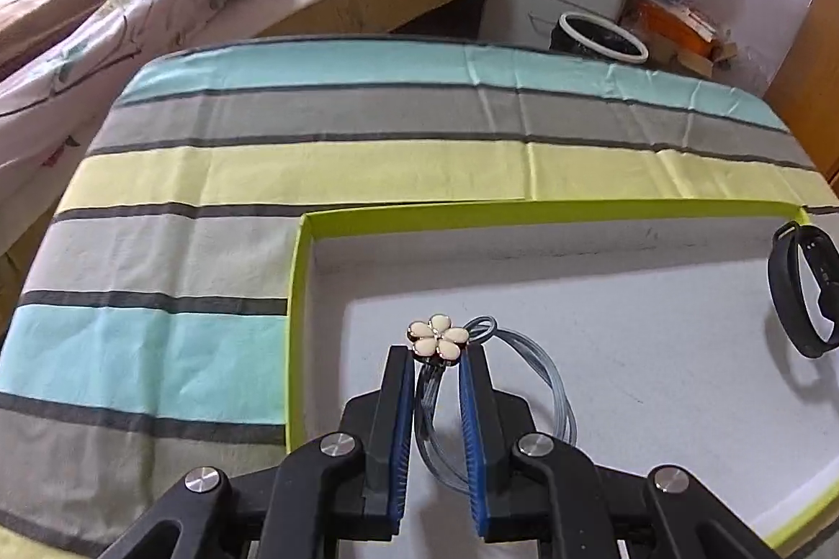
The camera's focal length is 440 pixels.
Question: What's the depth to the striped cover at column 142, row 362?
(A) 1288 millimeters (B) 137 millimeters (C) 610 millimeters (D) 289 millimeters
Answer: B

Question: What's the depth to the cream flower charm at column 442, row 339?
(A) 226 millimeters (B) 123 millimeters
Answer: B

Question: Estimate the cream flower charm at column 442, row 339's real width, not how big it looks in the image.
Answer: 17 millimeters

